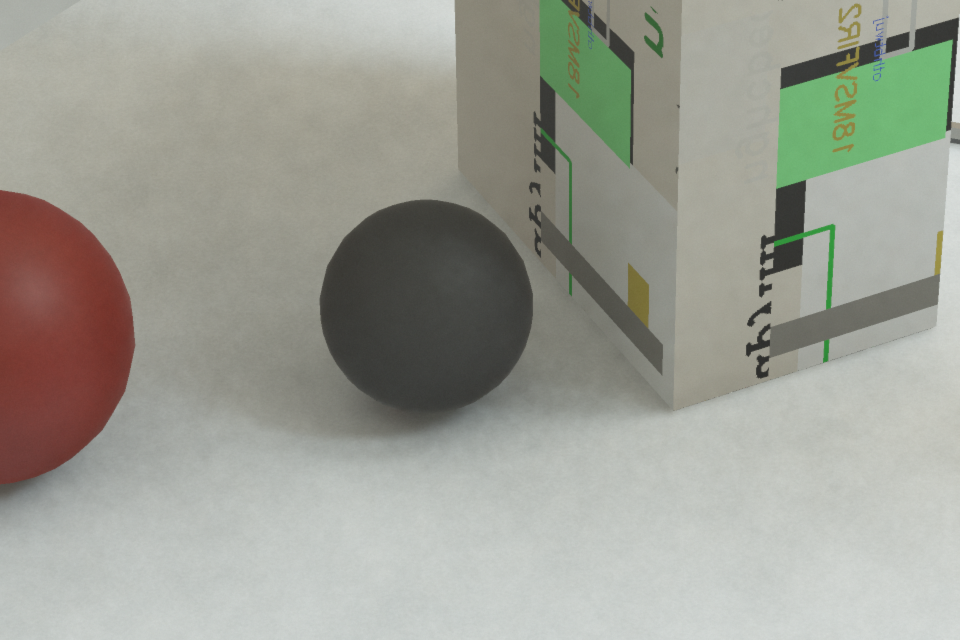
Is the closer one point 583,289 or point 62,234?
point 62,234

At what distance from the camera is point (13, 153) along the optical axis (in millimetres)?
804

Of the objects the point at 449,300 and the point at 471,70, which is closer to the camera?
the point at 449,300

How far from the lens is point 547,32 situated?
72.8 cm

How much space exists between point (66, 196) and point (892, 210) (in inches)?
7.38

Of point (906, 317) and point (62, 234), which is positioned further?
point (906, 317)

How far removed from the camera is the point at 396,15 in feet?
2.788

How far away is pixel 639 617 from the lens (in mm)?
674

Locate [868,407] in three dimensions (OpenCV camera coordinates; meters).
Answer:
(0.079, 0.018, 0.724)

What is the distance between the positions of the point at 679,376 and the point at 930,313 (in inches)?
2.34

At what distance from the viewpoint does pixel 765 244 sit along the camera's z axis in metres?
0.710

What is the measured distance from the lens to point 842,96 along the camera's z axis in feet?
2.290

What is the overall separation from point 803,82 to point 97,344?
145 millimetres

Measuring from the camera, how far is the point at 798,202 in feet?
2.322

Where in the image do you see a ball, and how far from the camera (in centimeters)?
[426,306], 69.7 centimeters

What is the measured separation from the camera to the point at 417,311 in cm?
69.7

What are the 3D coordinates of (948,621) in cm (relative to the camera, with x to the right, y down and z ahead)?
(8.8, 5.6, 67.1)

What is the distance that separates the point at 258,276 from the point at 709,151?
0.120 metres
